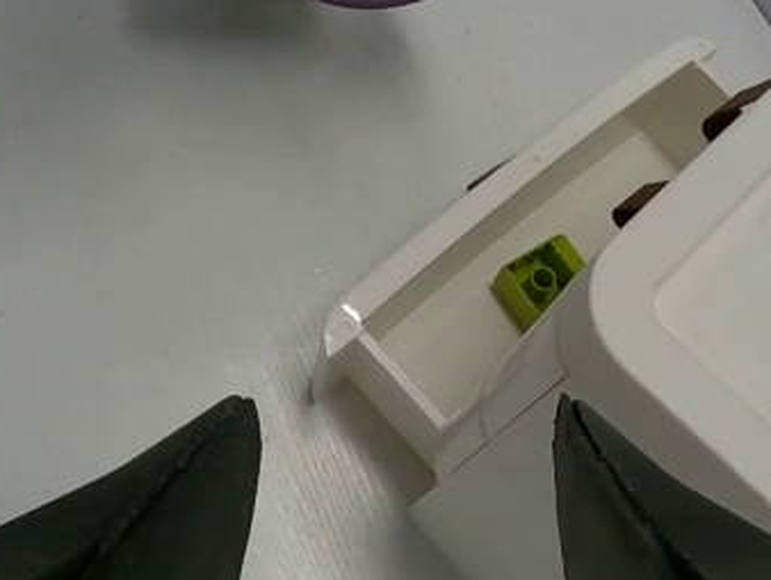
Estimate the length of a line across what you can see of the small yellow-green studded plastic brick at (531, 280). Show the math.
Actual size ≈ 4.6 cm
Edge pixels: (505, 307), (570, 243)
Size in pixels = √((570 - 505)² + (307 - 243)²) = 91 px
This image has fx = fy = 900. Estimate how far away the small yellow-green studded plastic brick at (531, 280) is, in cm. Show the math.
Distance = focal length · actual size / size in pixels = 900 · 4.6 / 91 = 45.5 cm
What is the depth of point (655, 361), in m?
0.19
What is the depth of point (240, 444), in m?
0.14
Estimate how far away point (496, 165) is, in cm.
50.3
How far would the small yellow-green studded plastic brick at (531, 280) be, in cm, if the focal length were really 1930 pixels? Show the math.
Distance = focal length · actual size / size in pixels = 1930 · 4.6 / 91 = 97.6 cm
